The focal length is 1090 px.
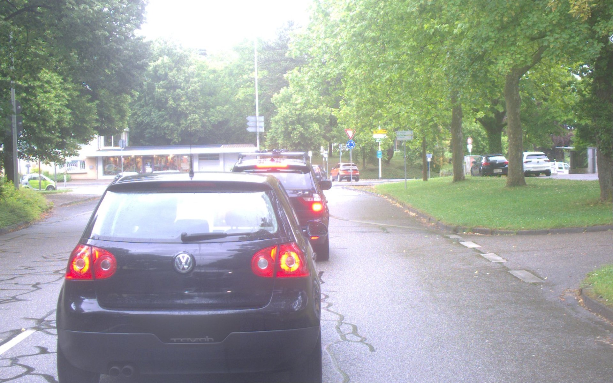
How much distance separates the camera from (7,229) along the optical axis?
2812cm

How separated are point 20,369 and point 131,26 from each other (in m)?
27.2

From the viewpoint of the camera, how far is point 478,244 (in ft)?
68.0

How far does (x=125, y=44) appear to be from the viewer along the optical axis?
29.5 metres

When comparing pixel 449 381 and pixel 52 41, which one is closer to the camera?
pixel 449 381

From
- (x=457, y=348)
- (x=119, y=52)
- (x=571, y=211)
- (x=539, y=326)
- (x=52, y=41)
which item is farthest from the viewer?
(x=52, y=41)

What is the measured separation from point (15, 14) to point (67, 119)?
81.4 ft

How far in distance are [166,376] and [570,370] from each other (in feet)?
11.1

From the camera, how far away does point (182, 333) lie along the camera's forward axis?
6490 mm

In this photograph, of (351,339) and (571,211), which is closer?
(351,339)

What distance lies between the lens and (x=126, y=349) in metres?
6.48

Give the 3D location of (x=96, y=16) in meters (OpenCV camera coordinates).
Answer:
(-5.37, -4.39, 28.26)

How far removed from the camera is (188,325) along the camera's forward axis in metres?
6.41

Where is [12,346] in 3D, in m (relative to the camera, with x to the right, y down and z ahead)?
(-2.48, 1.35, 9.31)

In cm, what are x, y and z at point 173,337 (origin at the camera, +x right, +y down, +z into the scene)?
(-78, 89, 650)

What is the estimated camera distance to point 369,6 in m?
36.2

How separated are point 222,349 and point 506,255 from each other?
12.2 m

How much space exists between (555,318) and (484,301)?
1.42 m

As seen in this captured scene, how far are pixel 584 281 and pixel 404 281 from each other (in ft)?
7.58

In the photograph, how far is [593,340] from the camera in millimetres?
9814

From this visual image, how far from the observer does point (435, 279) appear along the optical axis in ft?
49.0

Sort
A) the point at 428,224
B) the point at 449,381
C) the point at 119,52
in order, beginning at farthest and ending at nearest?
the point at 119,52 → the point at 428,224 → the point at 449,381

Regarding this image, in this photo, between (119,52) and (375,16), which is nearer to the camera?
(119,52)
